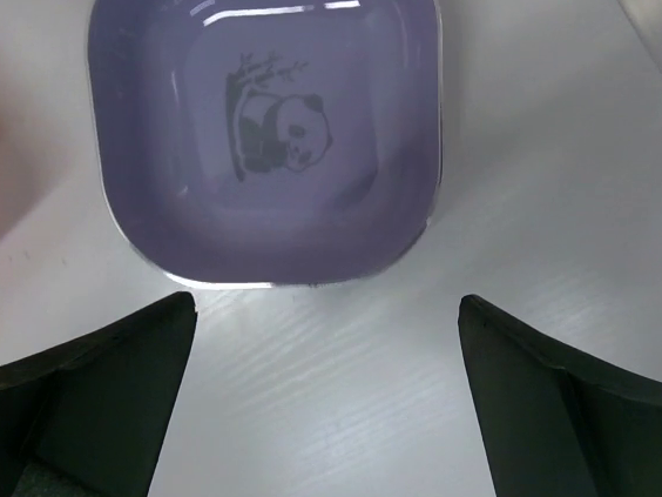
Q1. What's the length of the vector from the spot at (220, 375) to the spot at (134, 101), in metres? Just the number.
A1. 0.140

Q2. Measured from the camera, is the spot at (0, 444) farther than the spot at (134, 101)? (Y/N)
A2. N

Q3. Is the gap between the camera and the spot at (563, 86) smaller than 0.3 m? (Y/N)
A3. Y

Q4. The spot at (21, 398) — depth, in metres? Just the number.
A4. 0.072

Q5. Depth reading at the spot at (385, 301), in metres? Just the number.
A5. 0.220

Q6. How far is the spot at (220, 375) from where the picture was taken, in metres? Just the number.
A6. 0.242

